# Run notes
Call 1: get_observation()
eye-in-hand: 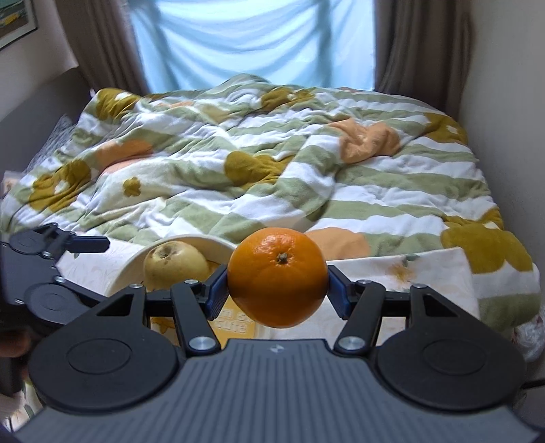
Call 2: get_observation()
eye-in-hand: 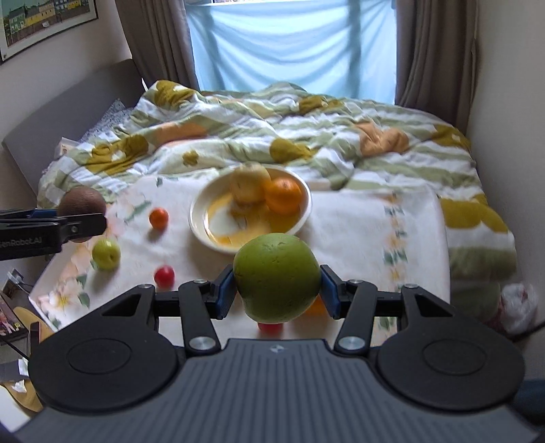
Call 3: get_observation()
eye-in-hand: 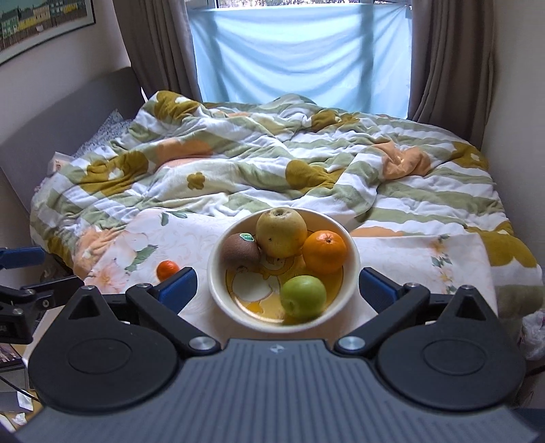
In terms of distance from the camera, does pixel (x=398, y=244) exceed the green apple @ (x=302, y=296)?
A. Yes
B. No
A.
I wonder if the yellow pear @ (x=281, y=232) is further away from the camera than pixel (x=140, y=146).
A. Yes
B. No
B.
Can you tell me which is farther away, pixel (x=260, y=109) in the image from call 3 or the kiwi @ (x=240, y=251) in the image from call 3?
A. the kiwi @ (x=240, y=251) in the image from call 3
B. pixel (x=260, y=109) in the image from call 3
B.
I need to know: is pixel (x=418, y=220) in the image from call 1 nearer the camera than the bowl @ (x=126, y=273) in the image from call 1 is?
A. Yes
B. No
B.
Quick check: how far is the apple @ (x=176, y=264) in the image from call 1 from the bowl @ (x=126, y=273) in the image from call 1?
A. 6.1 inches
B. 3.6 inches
B.
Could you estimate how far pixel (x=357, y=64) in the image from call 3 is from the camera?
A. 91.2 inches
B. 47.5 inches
B.
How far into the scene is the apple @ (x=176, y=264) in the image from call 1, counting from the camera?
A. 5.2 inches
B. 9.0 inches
B.
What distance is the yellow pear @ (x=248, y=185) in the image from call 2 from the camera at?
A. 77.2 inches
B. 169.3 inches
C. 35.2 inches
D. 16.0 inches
D.
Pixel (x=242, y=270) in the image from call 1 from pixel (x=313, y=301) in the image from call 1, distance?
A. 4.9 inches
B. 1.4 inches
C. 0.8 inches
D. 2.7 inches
B.
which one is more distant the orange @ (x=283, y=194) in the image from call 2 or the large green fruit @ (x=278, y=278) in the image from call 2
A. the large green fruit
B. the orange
B.
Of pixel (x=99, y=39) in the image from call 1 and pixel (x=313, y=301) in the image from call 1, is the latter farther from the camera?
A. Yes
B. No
B.
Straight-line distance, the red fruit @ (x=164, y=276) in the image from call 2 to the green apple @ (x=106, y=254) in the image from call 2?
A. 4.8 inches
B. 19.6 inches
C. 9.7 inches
A.
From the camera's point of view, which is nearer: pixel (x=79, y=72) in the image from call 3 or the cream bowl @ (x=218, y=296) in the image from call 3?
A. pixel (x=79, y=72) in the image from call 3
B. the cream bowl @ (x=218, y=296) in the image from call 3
B.
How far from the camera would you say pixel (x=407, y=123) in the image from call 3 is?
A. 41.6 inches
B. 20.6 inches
A.
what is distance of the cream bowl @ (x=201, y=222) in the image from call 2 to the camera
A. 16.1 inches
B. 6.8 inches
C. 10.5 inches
A.
